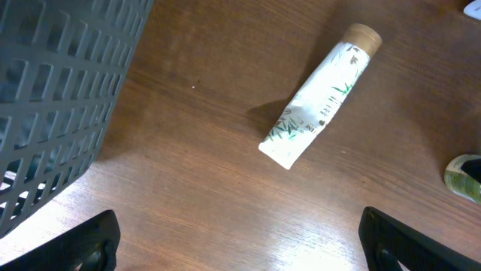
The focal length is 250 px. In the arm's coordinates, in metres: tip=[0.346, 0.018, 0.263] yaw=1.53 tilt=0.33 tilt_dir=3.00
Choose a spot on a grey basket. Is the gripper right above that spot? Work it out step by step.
Grey basket: pixel (69, 40)
Where the gripper would land: (233, 135)
Offset right in the image ≈ -0.124 m
Offset up in the image ≈ 0.092 m
Image right, in the arm's axes = (cos(yaw), sin(yaw)) = (cos(1.53), sin(1.53)) = (0.041, 0.999)
Image up, in the arm's axes = (-sin(yaw), cos(yaw)) = (-0.999, 0.041)
Move = offset right × image right + offset up × image up = -0.124 × (0.041, 0.999) + 0.092 × (-0.999, 0.041) = (-0.097, -0.120) m
Target = tip + move = (0.346, 0.018) + (-0.097, -0.120) = (0.249, -0.102) m
Distance to move = √((-0.097)² + (-0.120)²) = 0.154 m
Lined up (within 0.02 m)? 0.154 ≥ 0.02, so no
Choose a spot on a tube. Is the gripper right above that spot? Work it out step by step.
Tube: pixel (311, 109)
Where the gripper would land: (233, 135)
Offset right in the image ≈ 0.106 m
Offset up in the image ≈ 0.041 m
Image right, in the arm's axes = (cos(yaw), sin(yaw)) = (cos(1.53), sin(1.53)) = (0.041, 0.999)
Image up, in the arm's axes = (-sin(yaw), cos(yaw)) = (-0.999, 0.041)
Move = offset right × image right + offset up × image up = 0.106 × (0.041, 0.999) + 0.041 × (-0.999, 0.041) = (-0.037, 0.108) m
Target = tip + move = (0.346, 0.018) + (-0.037, 0.108) = (0.309, 0.126) m
Distance to move = √((-0.037)² + 0.108²) = 0.114 m
Lined up (within 0.02 m)? 0.114 ≥ 0.02, so no
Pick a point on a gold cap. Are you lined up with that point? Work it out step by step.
Gold cap: pixel (361, 36)
Where the gripper would land: (233, 135)
Offset right in the image ≈ 0.159 m
Offset up in the image ≈ 0.134 m
Image right, in the arm's axes = (cos(yaw), sin(yaw)) = (cos(1.53), sin(1.53)) = (0.041, 0.999)
Image up, in the arm's axes = (-sin(yaw), cos(yaw)) = (-0.999, 0.041)
Move = offset right × image right + offset up × image up = 0.159 × (0.041, 0.999) + 0.134 × (-0.999, 0.041) = (-0.127, 0.164) m
Target = tip + move = (0.346, 0.018) + (-0.127, 0.164) = (0.219, 0.182) m
Distance to move = √((-0.127)² + 0.164²) = 0.207 m
Lined up (within 0.02 m)? 0.207 ≥ 0.02, so no
